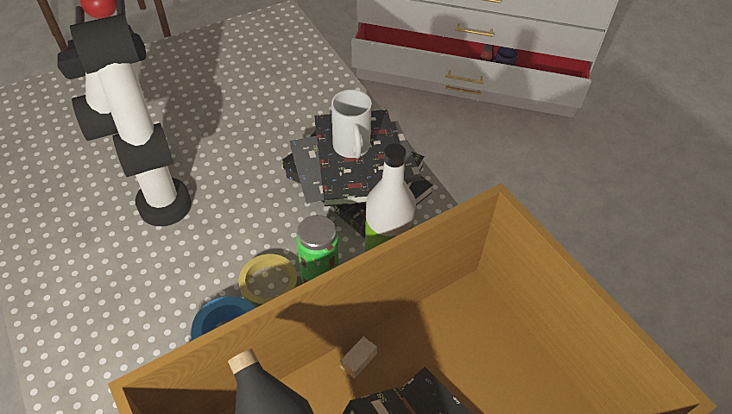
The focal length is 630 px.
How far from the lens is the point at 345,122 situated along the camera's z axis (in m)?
1.09

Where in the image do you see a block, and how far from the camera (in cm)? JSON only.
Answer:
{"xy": [358, 357], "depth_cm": 97.9}

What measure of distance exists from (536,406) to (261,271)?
0.50 metres

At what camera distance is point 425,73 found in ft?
7.62

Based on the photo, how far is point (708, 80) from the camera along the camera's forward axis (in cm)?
258.8

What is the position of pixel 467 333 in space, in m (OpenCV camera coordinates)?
(0.166, 0.207, 1.037)

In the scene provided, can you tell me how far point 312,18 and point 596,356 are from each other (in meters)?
2.24

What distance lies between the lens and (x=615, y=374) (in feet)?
2.89

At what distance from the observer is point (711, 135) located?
239.7 centimetres

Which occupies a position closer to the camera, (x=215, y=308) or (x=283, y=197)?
(x=215, y=308)

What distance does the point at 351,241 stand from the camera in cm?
114.8

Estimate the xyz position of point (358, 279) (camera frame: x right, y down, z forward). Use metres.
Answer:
(-0.010, 0.101, 0.888)

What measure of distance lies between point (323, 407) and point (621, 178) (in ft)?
5.50

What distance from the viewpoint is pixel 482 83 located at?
7.376 feet

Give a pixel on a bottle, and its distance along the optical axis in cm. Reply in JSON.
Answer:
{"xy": [389, 201], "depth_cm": 92.7}

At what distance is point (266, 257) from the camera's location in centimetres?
109.5

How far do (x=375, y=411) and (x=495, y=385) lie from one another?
0.731 ft

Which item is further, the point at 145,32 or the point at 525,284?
the point at 145,32

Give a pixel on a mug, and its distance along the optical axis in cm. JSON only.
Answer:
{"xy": [351, 126], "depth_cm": 109.6}

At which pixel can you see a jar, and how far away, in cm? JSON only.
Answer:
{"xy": [317, 247], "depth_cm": 97.1}

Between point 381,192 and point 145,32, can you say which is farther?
point 145,32
